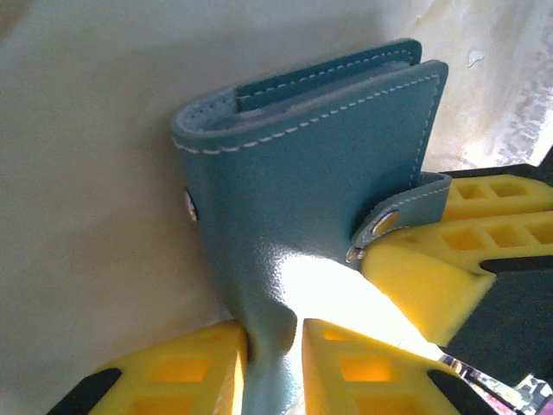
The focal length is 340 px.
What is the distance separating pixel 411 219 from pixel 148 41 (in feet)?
0.282

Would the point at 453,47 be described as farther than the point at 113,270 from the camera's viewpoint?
Yes

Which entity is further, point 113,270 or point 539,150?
point 539,150

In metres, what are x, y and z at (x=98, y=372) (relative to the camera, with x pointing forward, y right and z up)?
(0.063, -0.032, -0.030)

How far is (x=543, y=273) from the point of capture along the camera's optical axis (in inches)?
3.44

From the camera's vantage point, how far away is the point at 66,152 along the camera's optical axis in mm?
53

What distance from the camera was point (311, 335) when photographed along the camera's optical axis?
0.258ft

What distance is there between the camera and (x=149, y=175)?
0.212 ft

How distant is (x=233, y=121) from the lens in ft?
0.217

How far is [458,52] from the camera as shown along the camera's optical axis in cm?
12.8

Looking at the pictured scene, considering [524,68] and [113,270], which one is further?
[524,68]

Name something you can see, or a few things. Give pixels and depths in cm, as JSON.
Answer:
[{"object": "holder", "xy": [302, 164], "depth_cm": 6.9}]

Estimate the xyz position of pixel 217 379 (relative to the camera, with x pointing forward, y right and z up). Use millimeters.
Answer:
(62, -10, -31)

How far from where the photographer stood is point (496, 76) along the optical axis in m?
0.167

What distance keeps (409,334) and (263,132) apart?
0.266 m

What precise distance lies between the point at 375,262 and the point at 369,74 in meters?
0.057

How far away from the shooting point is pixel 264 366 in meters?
0.097
